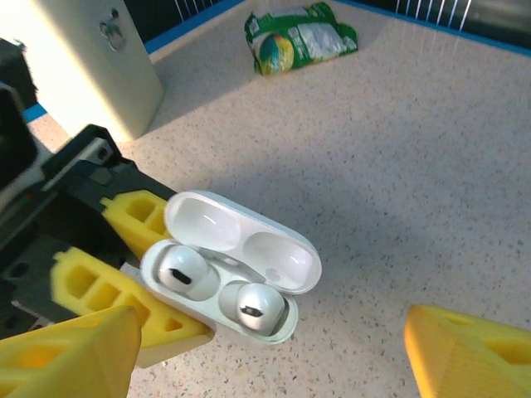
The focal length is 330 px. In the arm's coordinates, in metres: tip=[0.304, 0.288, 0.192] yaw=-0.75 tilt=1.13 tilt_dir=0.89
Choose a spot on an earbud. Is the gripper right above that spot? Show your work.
Earbud: pixel (185, 273)
Spot straight below the gripper: (280, 341)
Offset right in the picture ≈ -0.029 m
Offset up in the picture ≈ 0.018 m
Picture right, in the arm's axes = (cos(yaw), sin(yaw)) = (cos(-0.75), sin(-0.75)) = (0.732, -0.682)
Picture up, in the arm's axes = (-sin(yaw), cos(yaw)) = (0.682, 0.732)
Move = offset right × picture right + offset up × picture up = -0.029 × (0.732, -0.682) + 0.018 × (0.682, 0.732) = (-0.009, 0.033) m
New position = tip + move = (0.304, 0.288) + (-0.009, 0.033) = (0.295, 0.321) m
Distance to move = √((-0.009)² + 0.033²) = 0.034 m
Lined up (within 0.02 m)? 0.034 ≥ 0.02, so no
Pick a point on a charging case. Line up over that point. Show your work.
Charging case: pixel (247, 248)
Spot straight below the gripper: (280, 341)
Offset right in the picture ≈ -0.009 m
Offset up in the picture ≈ 0.029 m
Picture right, in the arm's axes = (cos(yaw), sin(yaw)) = (cos(-0.75), sin(-0.75)) = (0.732, -0.682)
Picture up, in the arm's axes = (-sin(yaw), cos(yaw)) = (0.682, 0.732)
Move = offset right × picture right + offset up × picture up = -0.009 × (0.732, -0.682) + 0.029 × (0.682, 0.732) = (0.013, 0.027) m
New position = tip + move = (0.304, 0.288) + (0.013, 0.027) = (0.317, 0.315) m
Distance to move = √(0.013² + 0.027²) = 0.030 m
Lined up to begin with (within 0.02 m)? 0.030 ≥ 0.02, so no
